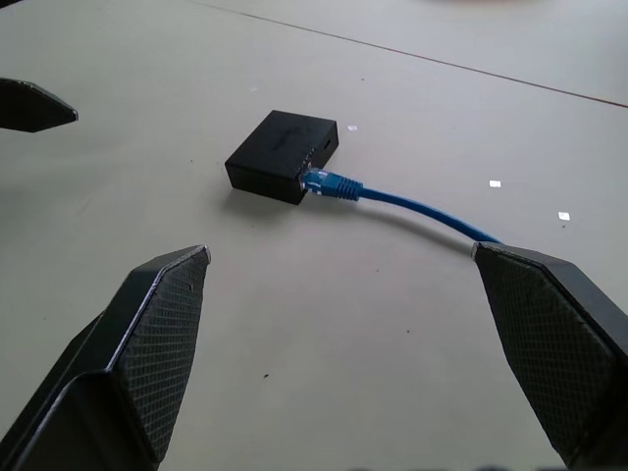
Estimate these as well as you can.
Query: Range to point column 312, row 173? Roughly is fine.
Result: 208 millimetres
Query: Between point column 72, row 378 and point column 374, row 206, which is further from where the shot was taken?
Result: Point column 374, row 206
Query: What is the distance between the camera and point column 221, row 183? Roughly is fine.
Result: 226 millimetres
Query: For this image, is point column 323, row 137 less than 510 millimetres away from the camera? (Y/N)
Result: Y
